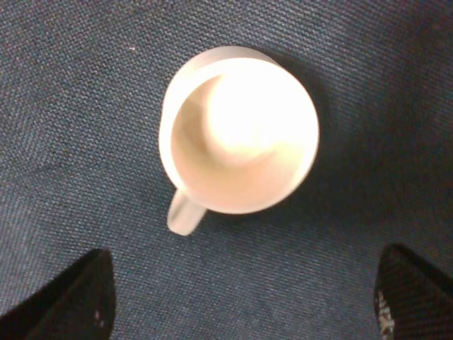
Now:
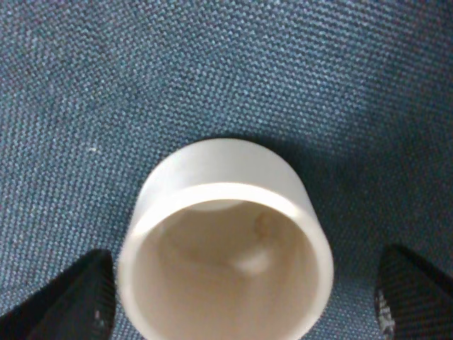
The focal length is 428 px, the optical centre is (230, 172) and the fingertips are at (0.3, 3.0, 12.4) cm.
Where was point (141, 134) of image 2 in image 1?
[171, 39]
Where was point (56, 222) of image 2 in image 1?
[93, 111]
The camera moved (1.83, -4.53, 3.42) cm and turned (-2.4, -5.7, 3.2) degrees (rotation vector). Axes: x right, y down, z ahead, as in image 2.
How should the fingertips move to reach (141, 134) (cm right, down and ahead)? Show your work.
In image 1: (171, 39)
Lens distortion: small
Without the rotation = (171, 39) rotated by (2.4, 5.7, -3.2) degrees = (206, 23)
Shift in y = 23 - 134 = -111 px
Pixels from centre = 23 - 172 = -149 px
Depth = (focal length * move down - pixels from centre * move ahead) / shift = (428 * (-4.53) - (-149) * 3.42) / (-111) = (-1938.84 - (-509.58)) / (-111) = -1429.26 / (-111) = 12.9 cm
Right of the camera = (x - centre x) * depth / focal length = (141 - 230) * 12.9 / 428 = -2.7 cm
Down from the camera = (y - centre y) * depth / focal length = (134 - 172) * 12.9 / 428 = -1.1 cm
From the fingertips = (right, down, depth) - fingertips = (-2.7, -1.1, 12.9) - (0.3, 3.0, 12.4) = (-3.0, -4.1, 0.5) cm
Between the fingers? no
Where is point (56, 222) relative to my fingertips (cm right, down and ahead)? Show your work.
In image 1: (93, 111)
Lens distortion: small
Without the rotation = (93, 111) rotated by (2.4, 5.7, -3.2) degrees = (134, 101)
Shift in y = 101 - 222 = -121 px
Pixels from centre = 101 - 172 = -71 px
Depth = (focal length * move down - pixels from centre * move ahead) / shift = (428 * (-4.53) - (-71) * 3.42) / (-121) = (-1938.84 - (-242.82)) / (-121) = -1696.02 / (-121) = 14.0 cm
Right of the camera = (x - centre x) * depth / focal length = (56 - 230) * 14.0 / 428 = -5.7 cm
Down from the camera = (y - centre y) * depth / focal length = (222 - 172) * 14.0 / 428 = 1.6 cm
From the fingertips = (right, down, depth) - fingertips = (-5.7, 1.6, 14.0) - (0.3, 3.0, 12.4) = (-6.0, -1.4, 1.6) cm
Between the fingers? no
